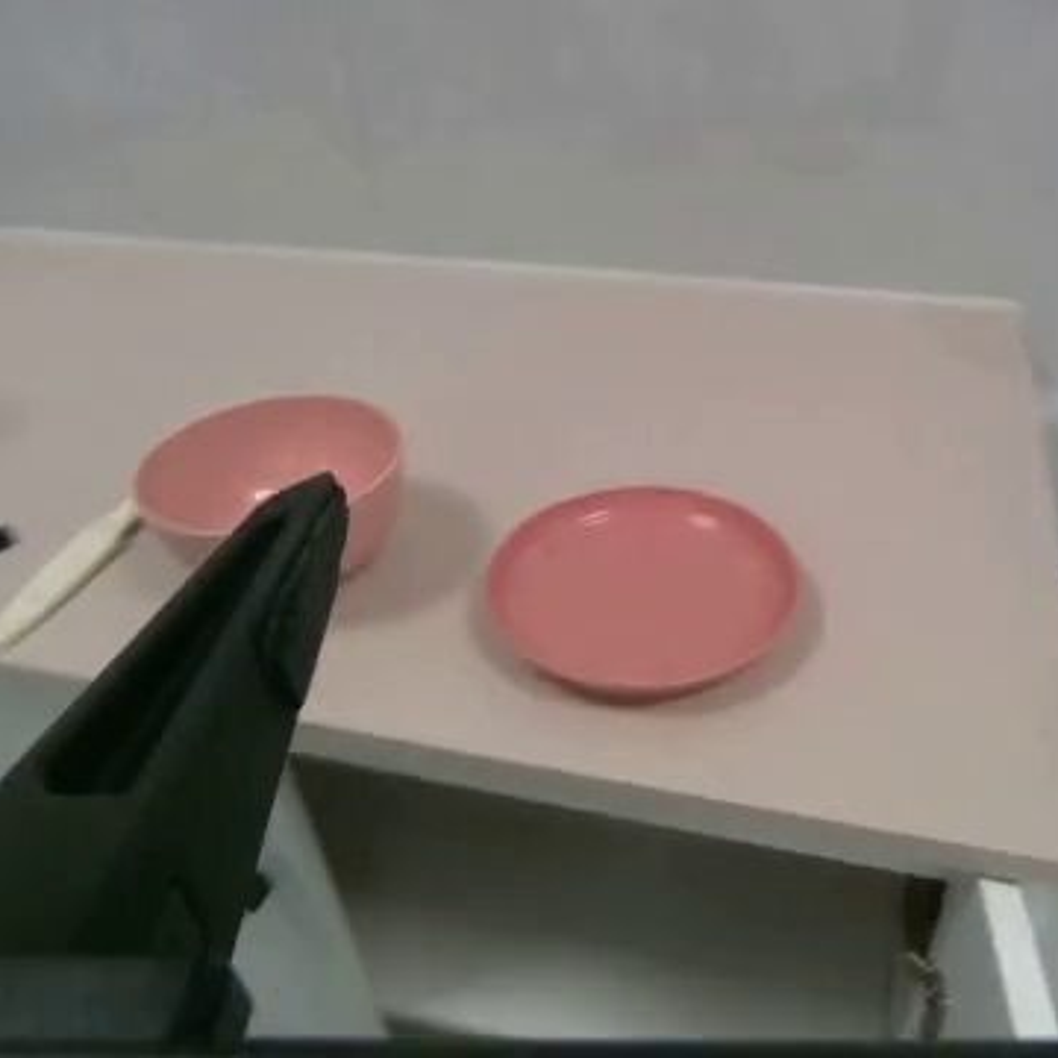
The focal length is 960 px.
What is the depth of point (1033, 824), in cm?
40.5
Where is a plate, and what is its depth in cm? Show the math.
Position in the image: (645, 589)
Edges: (495, 630), (794, 555)
Size in the image = √((794 - 495)² + (630 - 555)²) = 308 px
Physical size ≈ 16.5 cm
Depth = focal length × physical size / size in the image = 960 × 16.5 / 308 = 51.4 cm
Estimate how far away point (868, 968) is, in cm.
71.3
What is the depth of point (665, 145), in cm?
83.5
